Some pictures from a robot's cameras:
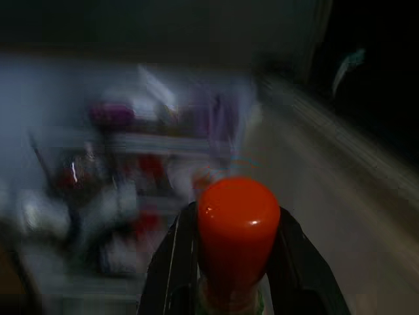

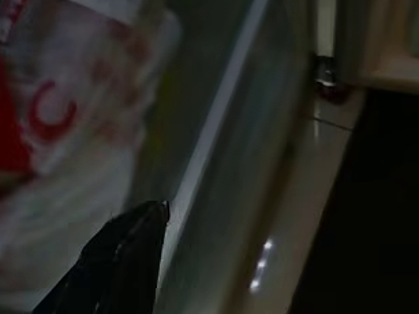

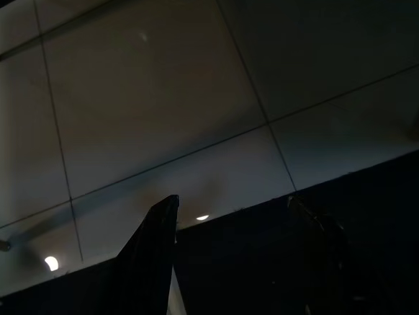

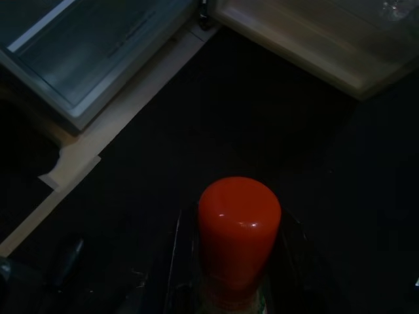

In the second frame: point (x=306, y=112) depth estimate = 64 cm
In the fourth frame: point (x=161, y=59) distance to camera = 65 cm
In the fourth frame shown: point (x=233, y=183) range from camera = 8 cm
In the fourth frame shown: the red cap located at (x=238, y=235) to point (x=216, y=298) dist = 3 cm
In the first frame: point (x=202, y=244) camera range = 8 cm
